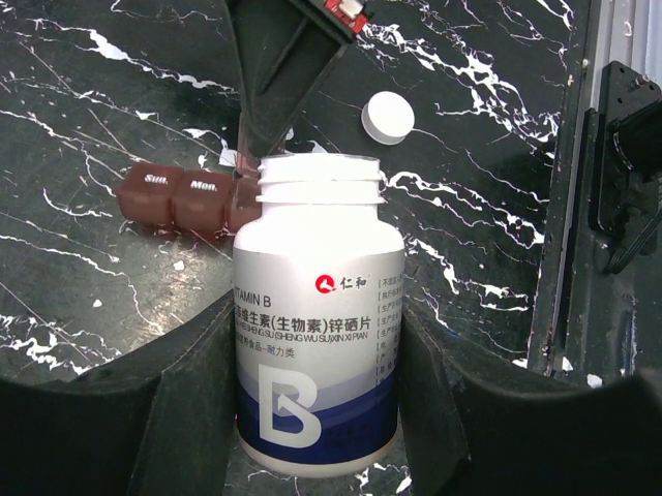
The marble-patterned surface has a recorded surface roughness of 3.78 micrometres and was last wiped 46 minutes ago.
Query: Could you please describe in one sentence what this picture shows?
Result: A white vitamin bottle with its cap off is held between a gripper's dark fingers over a black marble-patterned surface, with a brown weekly pill box, a round white cap and another dark gripper-like tool nearby.
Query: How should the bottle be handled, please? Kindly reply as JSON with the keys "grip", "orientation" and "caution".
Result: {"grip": "hold the body gently from both sides", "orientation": "keep it upright", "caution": "its mouth is uncovered, so avoid tipping it and spilling anything inside"}
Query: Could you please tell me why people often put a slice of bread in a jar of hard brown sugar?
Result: The moisture from the bread helps soften the hardened sugar.
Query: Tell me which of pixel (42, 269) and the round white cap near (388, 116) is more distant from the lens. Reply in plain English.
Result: Of pixel (42, 269) and the round white cap near (388, 116), the more distant from the viewpoint is the round white cap near (388, 116).
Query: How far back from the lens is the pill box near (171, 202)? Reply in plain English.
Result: The distance between the lens and the pill box near (171, 202) is 8.9 in.
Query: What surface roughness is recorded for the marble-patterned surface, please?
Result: 3.78 micrometres.
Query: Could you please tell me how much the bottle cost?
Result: I'm sorry, but the photo doesn't show what the bottle cost.
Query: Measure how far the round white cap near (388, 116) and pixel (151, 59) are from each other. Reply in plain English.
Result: The estimated distance from pixel (151, 59) to the round white cap near (388, 116) is 6.7 in.
